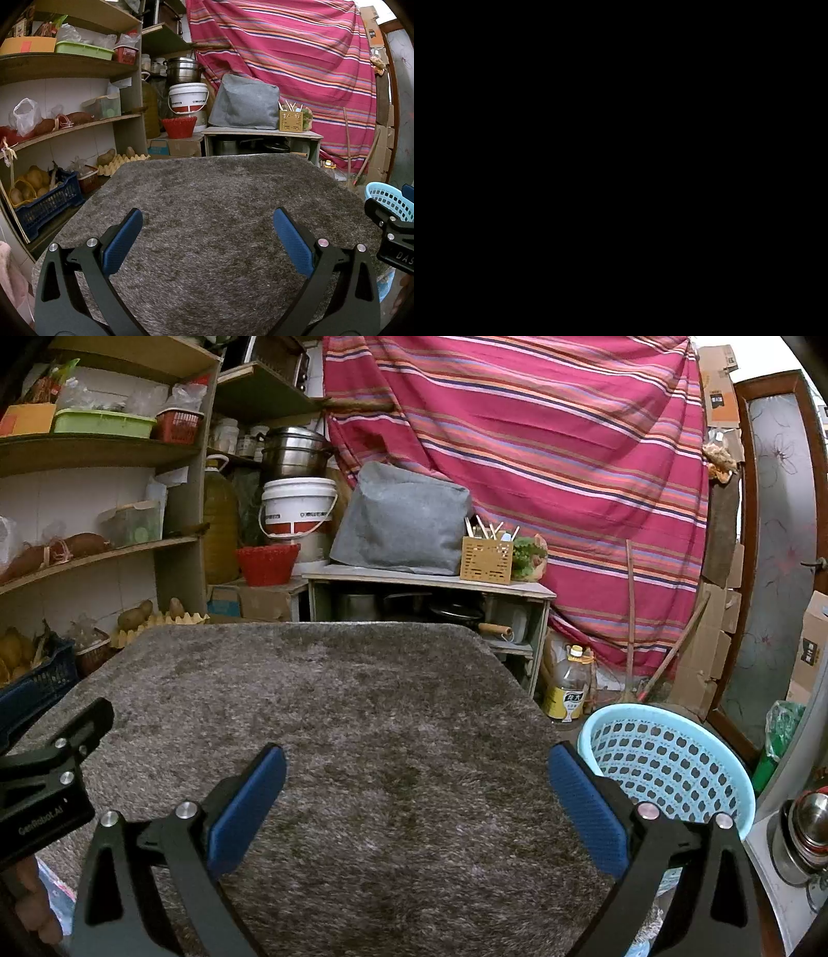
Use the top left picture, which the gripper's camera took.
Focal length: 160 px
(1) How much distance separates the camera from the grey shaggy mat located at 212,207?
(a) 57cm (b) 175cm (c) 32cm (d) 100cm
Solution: c
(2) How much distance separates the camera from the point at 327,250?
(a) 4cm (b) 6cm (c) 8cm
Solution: b
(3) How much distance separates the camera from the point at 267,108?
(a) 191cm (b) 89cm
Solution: b
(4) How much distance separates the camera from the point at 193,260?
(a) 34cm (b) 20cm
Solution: b
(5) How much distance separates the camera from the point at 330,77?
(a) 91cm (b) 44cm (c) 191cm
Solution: a
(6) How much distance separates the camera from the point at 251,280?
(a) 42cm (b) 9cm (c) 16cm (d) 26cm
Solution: c
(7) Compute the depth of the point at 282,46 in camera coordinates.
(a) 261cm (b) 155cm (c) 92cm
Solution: c
